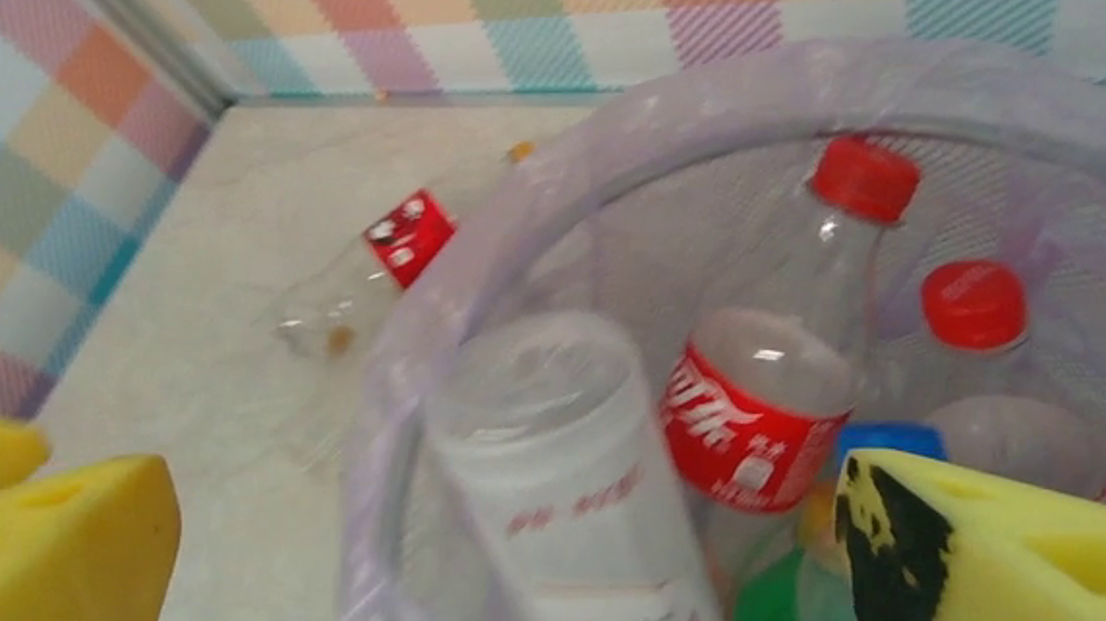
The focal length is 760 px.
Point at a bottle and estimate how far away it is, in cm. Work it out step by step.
Position in the image: (542, 430)
Opposite edges: (480, 537), (673, 476)
Size in pixels = sqrt((673 - 480)^2 + (537 - 476)^2) = 202 px
Physical size: about 6.1 cm
Depth = focal length * physical size / size in pixels = 760 * 6.1 / 202 = 23.0 cm
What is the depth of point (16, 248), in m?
0.780
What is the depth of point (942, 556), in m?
0.072
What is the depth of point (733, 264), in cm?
30.1
